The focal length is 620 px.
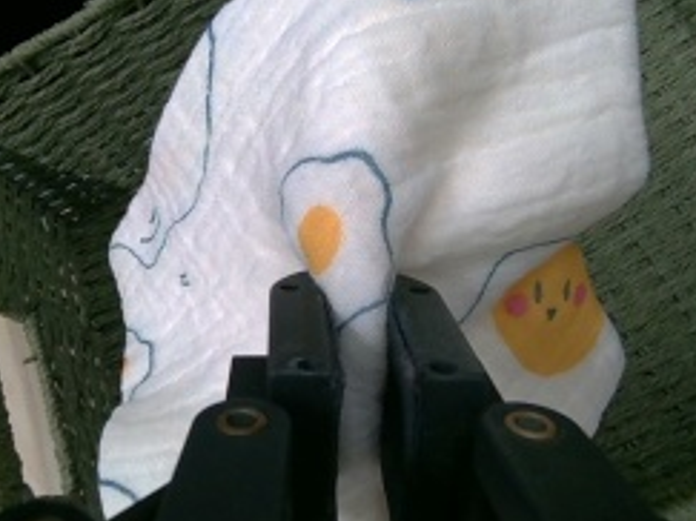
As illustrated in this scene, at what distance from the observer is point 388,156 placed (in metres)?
0.085

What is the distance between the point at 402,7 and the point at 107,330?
284mm

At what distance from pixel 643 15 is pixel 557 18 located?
0.294 meters

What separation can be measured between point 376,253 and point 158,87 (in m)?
0.250

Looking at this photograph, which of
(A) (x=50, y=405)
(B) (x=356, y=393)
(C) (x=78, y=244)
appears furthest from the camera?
(C) (x=78, y=244)

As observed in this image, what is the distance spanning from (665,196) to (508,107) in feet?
0.820

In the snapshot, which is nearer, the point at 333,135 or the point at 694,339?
the point at 333,135

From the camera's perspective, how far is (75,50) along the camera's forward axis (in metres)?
0.259

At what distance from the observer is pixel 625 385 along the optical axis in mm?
278

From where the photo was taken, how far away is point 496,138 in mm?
88

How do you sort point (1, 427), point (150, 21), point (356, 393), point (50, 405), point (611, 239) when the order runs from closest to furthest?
point (356, 393)
point (1, 427)
point (50, 405)
point (150, 21)
point (611, 239)

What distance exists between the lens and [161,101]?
1.009 feet

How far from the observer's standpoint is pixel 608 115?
89mm

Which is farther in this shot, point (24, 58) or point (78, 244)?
point (78, 244)

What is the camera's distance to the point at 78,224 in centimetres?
34.7

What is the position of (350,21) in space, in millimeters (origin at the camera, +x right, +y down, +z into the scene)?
(0, -33, 87)

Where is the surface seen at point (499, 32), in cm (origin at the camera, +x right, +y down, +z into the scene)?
(2.0, -3.1, 8.8)

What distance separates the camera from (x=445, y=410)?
0.070 meters

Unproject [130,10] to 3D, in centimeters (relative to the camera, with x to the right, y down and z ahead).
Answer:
(-9.3, -10.7, 25.9)

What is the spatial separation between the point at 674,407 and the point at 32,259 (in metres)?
0.297

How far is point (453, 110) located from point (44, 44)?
22.6cm

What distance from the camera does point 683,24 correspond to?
1.094 feet

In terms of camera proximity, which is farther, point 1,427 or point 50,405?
point 50,405
